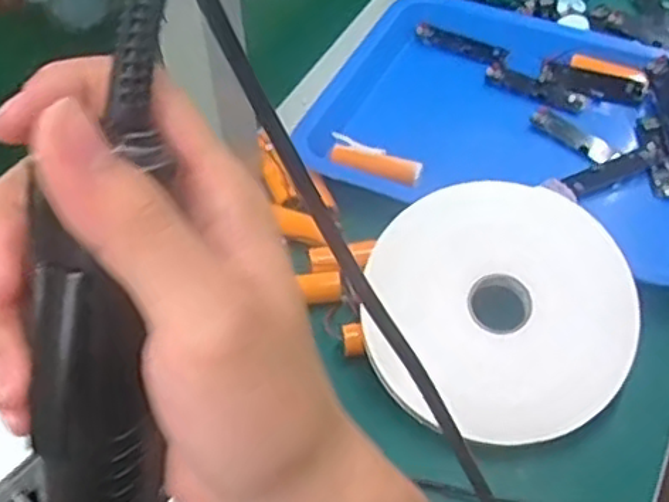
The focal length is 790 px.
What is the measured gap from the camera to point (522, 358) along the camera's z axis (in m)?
0.514

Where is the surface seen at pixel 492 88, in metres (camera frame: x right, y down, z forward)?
(0.142, -0.146, 0.708)

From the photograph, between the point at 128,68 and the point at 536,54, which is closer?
the point at 128,68

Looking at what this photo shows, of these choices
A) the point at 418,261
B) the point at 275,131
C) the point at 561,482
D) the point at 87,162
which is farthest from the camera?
the point at 418,261

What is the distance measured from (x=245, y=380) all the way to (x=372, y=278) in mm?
343

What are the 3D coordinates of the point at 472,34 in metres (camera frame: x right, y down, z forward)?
(0.133, -0.208, 0.758)

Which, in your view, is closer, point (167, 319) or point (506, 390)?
point (167, 319)

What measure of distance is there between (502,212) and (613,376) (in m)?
0.130

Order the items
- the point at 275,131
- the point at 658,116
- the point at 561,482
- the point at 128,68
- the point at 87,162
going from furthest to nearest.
the point at 658,116, the point at 561,482, the point at 275,131, the point at 128,68, the point at 87,162

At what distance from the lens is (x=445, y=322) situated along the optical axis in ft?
1.700

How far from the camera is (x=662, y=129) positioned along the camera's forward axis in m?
0.660

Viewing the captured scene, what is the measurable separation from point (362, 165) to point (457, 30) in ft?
0.715

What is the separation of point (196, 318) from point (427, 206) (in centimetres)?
37.9

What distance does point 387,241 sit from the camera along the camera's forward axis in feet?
1.758

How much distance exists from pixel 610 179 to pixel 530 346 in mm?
197

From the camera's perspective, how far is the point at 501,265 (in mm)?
529

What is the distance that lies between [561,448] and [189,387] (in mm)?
364

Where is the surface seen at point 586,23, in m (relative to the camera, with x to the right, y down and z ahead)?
(0.243, -0.220, 0.757)

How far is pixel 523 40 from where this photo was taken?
0.740 m

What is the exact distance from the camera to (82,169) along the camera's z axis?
0.170 metres

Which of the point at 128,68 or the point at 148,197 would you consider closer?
the point at 148,197

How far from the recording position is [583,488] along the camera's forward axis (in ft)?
1.565

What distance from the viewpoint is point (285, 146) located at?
0.288 m
